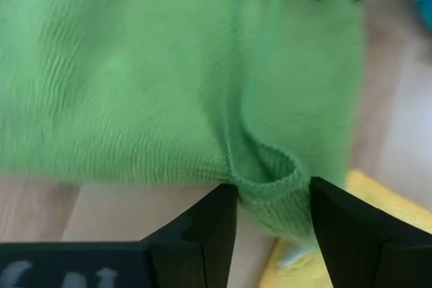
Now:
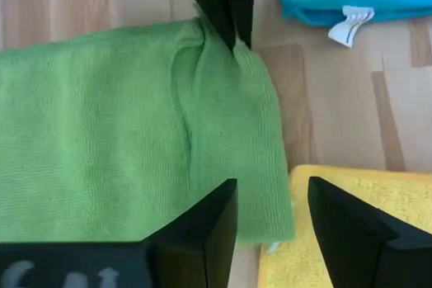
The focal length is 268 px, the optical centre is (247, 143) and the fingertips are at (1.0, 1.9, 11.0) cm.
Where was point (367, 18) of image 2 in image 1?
out of view
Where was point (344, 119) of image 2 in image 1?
[415, 144]
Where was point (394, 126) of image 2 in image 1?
out of view
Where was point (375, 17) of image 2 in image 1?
out of view
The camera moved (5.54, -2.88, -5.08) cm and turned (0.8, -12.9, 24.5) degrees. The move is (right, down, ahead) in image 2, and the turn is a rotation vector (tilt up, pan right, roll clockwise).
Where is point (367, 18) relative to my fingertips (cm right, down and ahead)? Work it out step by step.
Match in image 1: out of view, so can't triangulate
Depth ≈ 17.6 cm
Right of the camera ≈ 8.0 cm
Down from the camera ≈ -8.3 cm
From the fingertips = (right, down, depth) − fingertips = (8.0, -8.3, 17.6) − (1.0, 1.9, 11.0) = (7.0, -10.2, 6.6) cm
If I closed now, would that point be between the fingertips? no
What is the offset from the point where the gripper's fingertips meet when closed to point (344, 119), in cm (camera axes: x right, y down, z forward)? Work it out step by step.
Match in image 1: (415, 144)
Lens distortion: small
With the camera's turn undone = (415, 144) rotated by (-0.8, 12.9, -24.5) degrees = (494, 51)
Shift in x = 494 − 344 = 150 px
Pixels from centre = 494 − 247 = 247 px
Depth = (focal length × move right − pixels from centre × move ahead) / shift = (268 × 5.54 − 247 × (-5.08)) / 150 = (1484.72 − (-1254.76)) / 150 = 2739.48 / 150 = 18.3 cm
Right of the camera = (x − centre x) × depth / focal length = (344 − 247) × 18.3 / 268 = 6.6 cm
Down from the camera = (y − centre y) × depth / focal length = (119 − 143) × 18.3 / 268 = -1.6 cm
From the fingertips = (right, down, depth) − fingertips = (6.6, -1.6, 18.3) − (1.0, 1.9, 11.0) = (5.6, -3.5, 7.3) cm
If I closed now, would that point be between the fingertips? no
